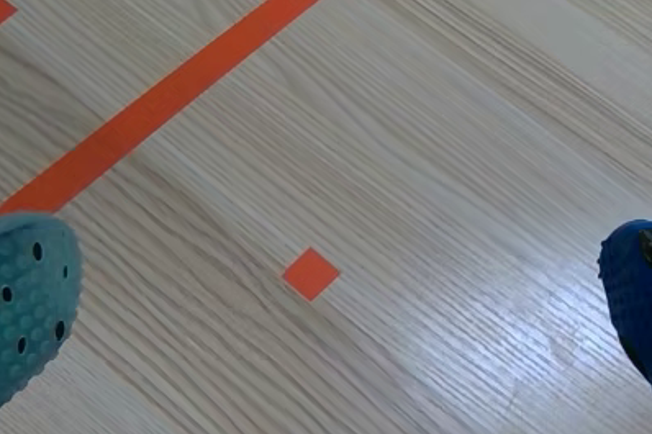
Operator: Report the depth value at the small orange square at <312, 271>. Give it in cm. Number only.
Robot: 30.7
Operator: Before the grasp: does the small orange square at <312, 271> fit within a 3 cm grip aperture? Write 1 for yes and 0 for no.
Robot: 1
